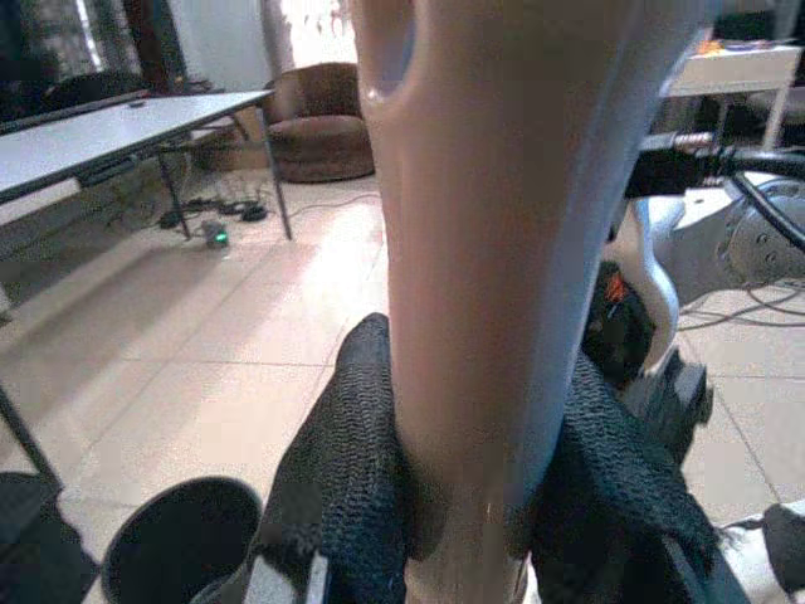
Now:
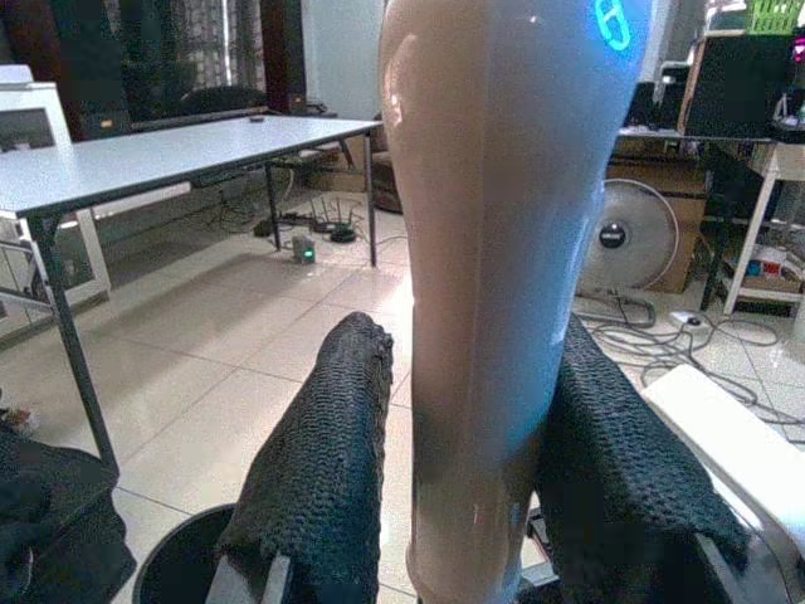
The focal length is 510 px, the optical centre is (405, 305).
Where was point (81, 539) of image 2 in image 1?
[34, 553]
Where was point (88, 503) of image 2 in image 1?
[34, 519]
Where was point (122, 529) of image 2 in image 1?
[78, 536]
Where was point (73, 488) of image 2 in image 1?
[15, 507]
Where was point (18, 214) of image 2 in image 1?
out of view
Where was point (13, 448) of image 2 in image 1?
out of view
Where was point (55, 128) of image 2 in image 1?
out of view
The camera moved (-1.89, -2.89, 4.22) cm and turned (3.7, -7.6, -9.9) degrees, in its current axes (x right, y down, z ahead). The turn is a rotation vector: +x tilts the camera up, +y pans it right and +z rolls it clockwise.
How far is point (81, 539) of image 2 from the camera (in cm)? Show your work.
In image 1: (34, 553)
Lens distortion: small
With the camera's turn undone = (34, 553) rotated by (-3.7, 7.6, 9.9) degrees = (84, 512)
Shift in y = 512 - 539 = -27 px
Pixels from centre = 512 - 305 = 207 px
Depth = (focal length × move down - pixels from centre × move ahead) / shift = (510 × (-2.89) - 207 × 4.22) / (-27) = (-1473.9 - 873.54) / (-27) = -2347.44 / (-27) = 86.9 cm
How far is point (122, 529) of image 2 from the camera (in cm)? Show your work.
In image 1: (78, 536)
Lens distortion: small
With the camera's turn undone = (78, 536) rotated by (-3.7, 7.6, 9.9) degrees = (124, 505)
Shift in y = 505 - 529 = -24 px
Pixels from centre = 505 - 305 = 200 px
Depth = (focal length × move down - pixels from centre × move ahead) / shift = (510 × (-2.89) - 200 × 4.22) / (-24) = (-1473.9 - 844) / (-24) = -2317.9 / (-24) = 96.6 cm
